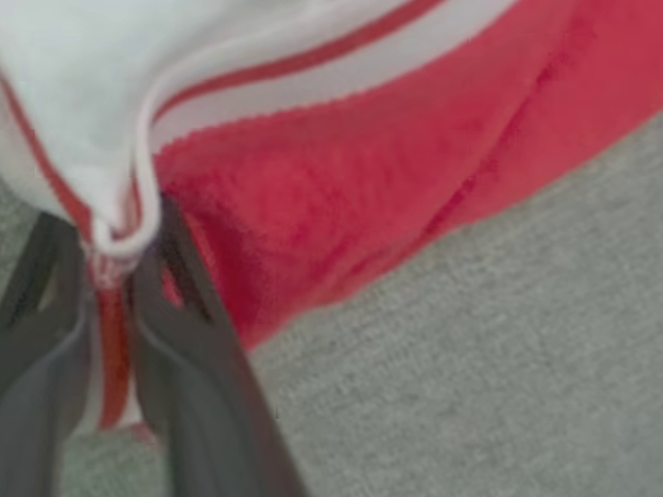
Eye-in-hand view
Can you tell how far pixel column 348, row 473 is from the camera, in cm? 13.5
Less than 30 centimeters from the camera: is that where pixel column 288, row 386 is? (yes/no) yes
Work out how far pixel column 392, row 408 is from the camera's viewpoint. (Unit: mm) 134
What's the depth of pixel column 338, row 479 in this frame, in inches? 5.3
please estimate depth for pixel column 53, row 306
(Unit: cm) 7.9
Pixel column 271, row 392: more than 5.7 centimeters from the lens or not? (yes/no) yes
